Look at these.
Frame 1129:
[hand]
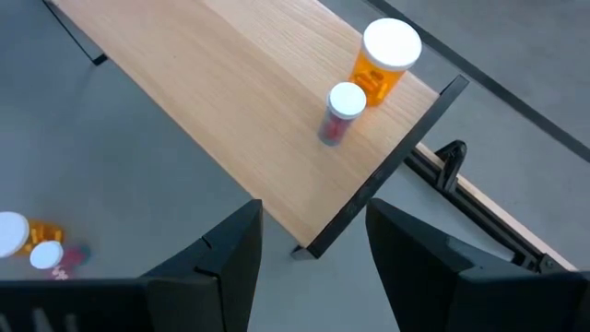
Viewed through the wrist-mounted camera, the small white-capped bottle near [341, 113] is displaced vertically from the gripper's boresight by 0.6 inches up.
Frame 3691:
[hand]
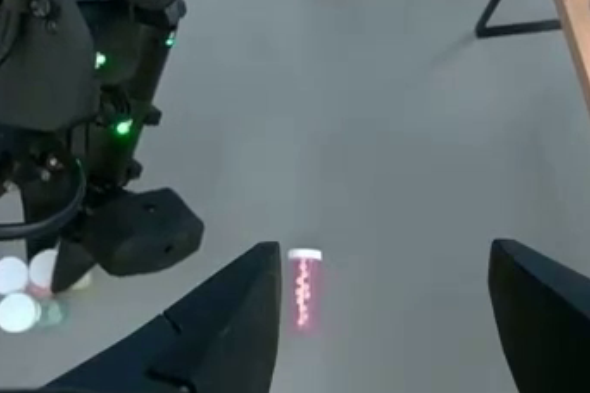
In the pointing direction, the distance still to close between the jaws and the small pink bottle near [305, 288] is 11.8 inches.
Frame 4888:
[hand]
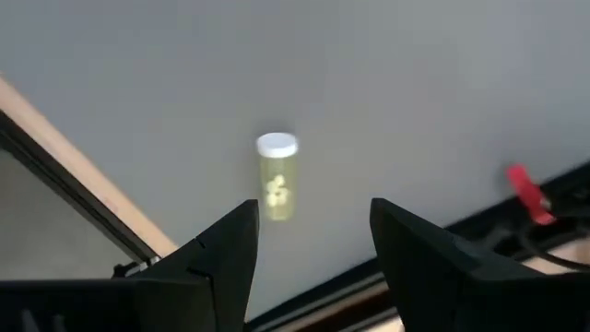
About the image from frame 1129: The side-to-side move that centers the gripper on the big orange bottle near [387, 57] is 2.3 inches right.
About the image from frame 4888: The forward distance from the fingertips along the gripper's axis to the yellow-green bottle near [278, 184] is 3.9 inches.
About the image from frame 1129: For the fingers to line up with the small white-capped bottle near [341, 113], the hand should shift 0.9 inches right.
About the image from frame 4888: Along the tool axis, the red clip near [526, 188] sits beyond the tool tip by 4.7 inches.
